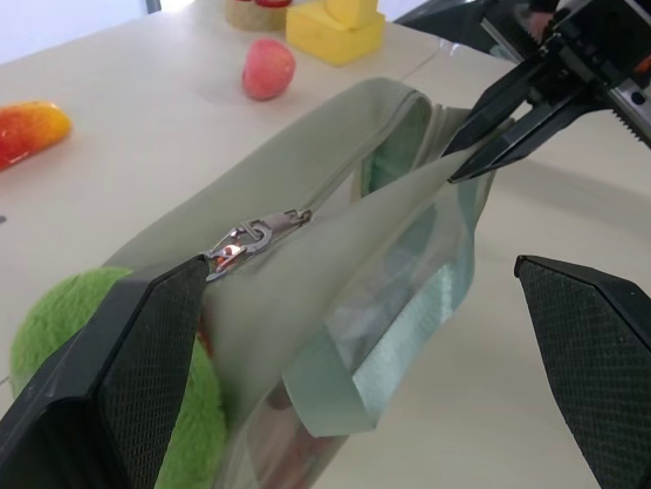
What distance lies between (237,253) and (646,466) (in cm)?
10.0

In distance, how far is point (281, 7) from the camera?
0.655 metres

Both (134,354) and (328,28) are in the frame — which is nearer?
(134,354)

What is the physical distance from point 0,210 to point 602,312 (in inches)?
17.95

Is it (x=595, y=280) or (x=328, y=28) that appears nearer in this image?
(x=595, y=280)

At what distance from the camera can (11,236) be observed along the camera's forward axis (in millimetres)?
374

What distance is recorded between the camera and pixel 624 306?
7.1 centimetres

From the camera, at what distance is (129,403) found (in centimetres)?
6.5

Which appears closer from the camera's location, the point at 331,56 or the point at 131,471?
the point at 131,471

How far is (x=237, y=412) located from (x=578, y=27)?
0.662 feet

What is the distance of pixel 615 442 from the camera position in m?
0.070

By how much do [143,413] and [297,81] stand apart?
57.1 centimetres

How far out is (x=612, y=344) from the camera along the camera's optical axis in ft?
0.234

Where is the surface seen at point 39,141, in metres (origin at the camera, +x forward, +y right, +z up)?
(0.439, -0.276, 0.099)

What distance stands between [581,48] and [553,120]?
31mm

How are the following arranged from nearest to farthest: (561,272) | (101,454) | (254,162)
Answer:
(101,454)
(561,272)
(254,162)

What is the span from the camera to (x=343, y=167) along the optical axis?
19.7cm

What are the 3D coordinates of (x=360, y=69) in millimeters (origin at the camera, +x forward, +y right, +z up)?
(629, 48, 238)

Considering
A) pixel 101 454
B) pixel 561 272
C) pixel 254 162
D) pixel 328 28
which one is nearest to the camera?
pixel 101 454

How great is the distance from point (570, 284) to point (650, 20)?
0.544ft

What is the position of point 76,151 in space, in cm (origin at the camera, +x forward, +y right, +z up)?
(45.6, -24.8, 9.2)

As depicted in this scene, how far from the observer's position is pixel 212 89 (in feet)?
1.833

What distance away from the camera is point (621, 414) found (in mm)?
69
